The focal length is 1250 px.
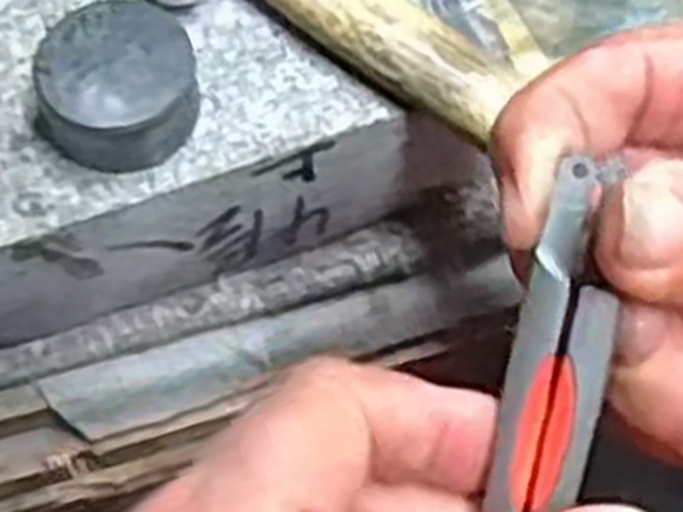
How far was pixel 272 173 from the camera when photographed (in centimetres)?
31.2

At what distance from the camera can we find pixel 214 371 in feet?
1.139

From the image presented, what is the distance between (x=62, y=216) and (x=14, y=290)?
0.028 meters

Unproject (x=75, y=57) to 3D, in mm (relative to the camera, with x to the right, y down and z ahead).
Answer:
(-63, -47, 290)

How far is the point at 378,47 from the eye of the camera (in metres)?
0.301

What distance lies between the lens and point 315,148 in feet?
1.007

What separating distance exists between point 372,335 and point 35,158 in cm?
10.8

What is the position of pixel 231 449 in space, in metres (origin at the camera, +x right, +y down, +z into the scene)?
(-0.016, 0.028, 0.180)

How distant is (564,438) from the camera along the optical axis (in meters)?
0.207

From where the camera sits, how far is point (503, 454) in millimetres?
209

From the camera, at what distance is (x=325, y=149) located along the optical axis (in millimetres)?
314

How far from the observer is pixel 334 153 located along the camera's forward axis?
313mm

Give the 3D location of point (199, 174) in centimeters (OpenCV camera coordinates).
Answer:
(-3.4, -2.0, 30.1)

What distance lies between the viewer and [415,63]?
11.73 inches
